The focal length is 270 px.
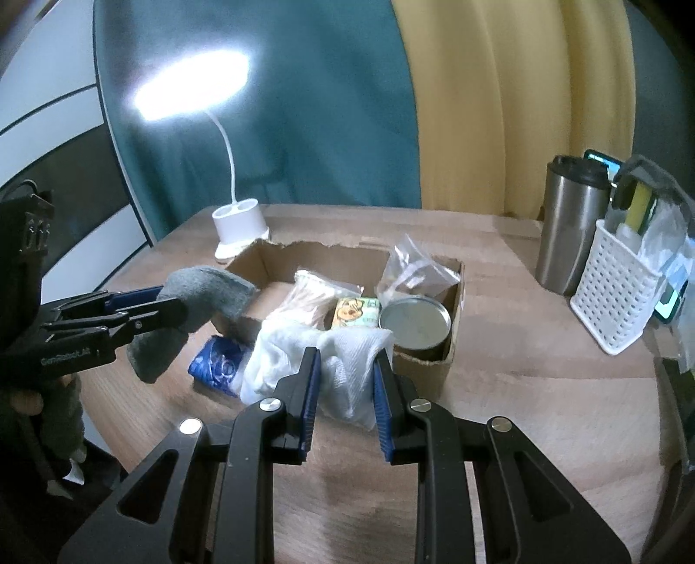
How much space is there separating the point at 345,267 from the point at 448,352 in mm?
163

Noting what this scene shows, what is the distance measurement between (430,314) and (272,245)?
0.22m

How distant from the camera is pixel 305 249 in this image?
1.022 feet

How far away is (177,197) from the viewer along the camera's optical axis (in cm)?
63.7

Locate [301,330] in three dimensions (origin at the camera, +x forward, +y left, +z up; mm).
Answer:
(136, 22, -24)

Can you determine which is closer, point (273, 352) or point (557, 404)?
point (273, 352)

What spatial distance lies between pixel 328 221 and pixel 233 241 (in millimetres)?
183

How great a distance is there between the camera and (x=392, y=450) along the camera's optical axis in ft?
0.21

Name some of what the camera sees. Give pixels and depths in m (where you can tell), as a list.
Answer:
- wooden table (543, 369): 0.198 m
- white sock (348, 347): 0.114 m
- blue packet (217, 365): 0.245 m
- white perforated basket (617, 282)
- grey sock (204, 295): 0.175 m
- small yellow packet (356, 313): 0.263 m

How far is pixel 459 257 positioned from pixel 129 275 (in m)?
0.68

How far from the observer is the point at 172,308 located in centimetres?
15.6

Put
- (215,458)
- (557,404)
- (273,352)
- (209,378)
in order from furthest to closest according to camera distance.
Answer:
(209,378) > (557,404) > (273,352) > (215,458)

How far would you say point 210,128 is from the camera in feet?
1.64

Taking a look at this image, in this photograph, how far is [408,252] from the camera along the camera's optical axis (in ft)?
0.79

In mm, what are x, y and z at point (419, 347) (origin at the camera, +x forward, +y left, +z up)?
(175, -52, -43)

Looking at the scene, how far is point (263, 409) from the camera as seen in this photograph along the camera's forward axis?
0.07 m

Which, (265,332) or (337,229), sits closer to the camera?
(265,332)

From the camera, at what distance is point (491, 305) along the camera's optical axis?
27.7 cm
